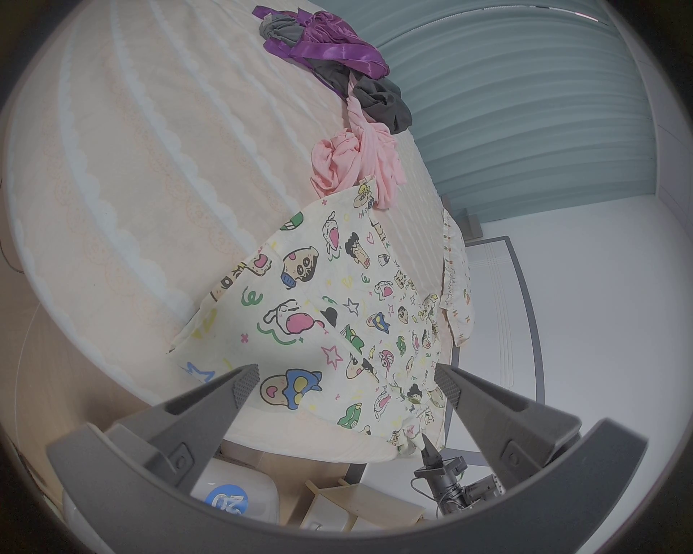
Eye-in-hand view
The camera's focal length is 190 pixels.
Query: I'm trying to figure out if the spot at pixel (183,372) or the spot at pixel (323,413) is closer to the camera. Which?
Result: the spot at pixel (183,372)
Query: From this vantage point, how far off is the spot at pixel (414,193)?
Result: 64.5 centimetres
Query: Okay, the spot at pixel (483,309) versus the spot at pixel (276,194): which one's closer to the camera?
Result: the spot at pixel (276,194)
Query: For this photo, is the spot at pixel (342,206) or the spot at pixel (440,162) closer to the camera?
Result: the spot at pixel (342,206)
